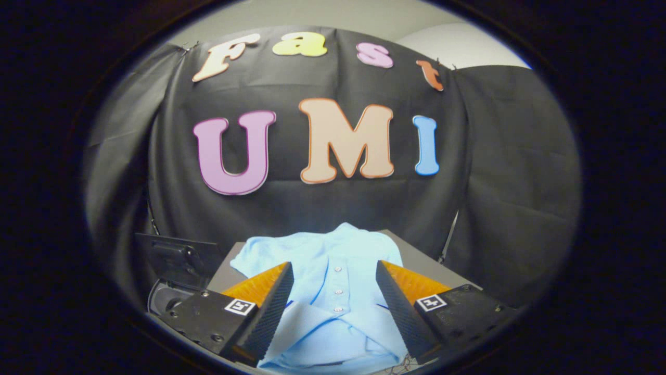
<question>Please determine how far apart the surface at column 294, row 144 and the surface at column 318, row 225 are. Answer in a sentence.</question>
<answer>The estimated distance from the surface at column 318, row 225 to the surface at column 294, row 144 is 319 mm.</answer>
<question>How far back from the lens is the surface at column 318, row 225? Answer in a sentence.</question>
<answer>The camera is separated from the surface at column 318, row 225 by 577 mm.</answer>
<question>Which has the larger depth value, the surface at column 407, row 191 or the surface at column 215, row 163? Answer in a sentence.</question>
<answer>When the surface at column 407, row 191 and the surface at column 215, row 163 are compared by camera distance, the farther is the surface at column 407, row 191.</answer>
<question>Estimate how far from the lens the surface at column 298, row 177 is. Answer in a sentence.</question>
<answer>Relative to the camera, the surface at column 298, row 177 sits at a depth of 511 mm.</answer>
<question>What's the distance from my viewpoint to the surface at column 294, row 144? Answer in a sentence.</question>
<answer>In this image, the depth of the surface at column 294, row 144 is roughly 477 mm.</answer>
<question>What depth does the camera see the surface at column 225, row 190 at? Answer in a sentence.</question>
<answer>The surface at column 225, row 190 is at a depth of 480 mm.</answer>
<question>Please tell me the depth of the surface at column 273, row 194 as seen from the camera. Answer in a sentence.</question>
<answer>In camera coordinates, the surface at column 273, row 194 has a depth of 520 mm.</answer>
